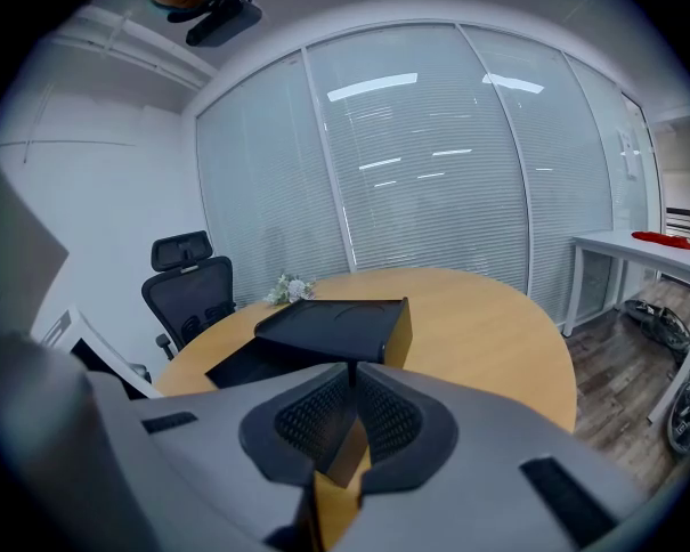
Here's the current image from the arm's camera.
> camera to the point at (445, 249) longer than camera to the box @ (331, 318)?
yes
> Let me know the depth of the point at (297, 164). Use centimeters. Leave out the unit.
87.1
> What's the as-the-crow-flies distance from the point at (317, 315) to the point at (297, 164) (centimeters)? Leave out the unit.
93.3
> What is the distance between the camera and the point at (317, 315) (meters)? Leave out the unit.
0.291
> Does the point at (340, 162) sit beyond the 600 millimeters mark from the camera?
yes
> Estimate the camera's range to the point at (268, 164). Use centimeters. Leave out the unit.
90.4
